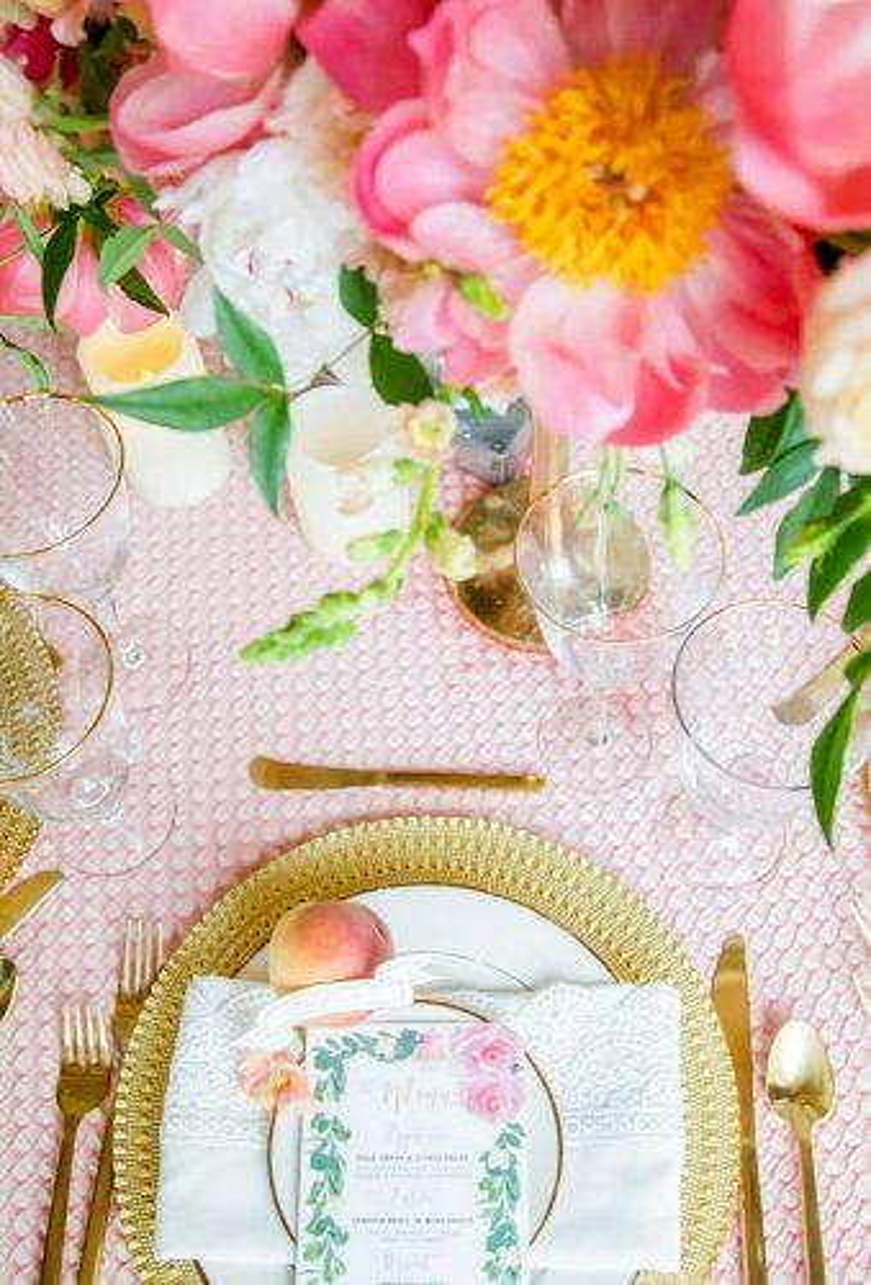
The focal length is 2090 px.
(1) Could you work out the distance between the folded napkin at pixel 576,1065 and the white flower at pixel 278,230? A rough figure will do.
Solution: Around 44 centimeters
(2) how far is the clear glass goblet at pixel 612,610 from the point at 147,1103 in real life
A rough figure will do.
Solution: Around 34 centimeters
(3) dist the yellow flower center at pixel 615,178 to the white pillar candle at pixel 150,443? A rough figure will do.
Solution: Around 48 centimeters
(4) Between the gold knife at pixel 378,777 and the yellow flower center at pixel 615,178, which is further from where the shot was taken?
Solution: The gold knife
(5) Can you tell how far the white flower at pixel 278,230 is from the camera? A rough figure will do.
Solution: Around 76 centimeters
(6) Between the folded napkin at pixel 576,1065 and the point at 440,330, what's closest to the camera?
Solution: The point at 440,330
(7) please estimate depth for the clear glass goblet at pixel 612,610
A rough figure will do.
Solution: Around 109 centimeters
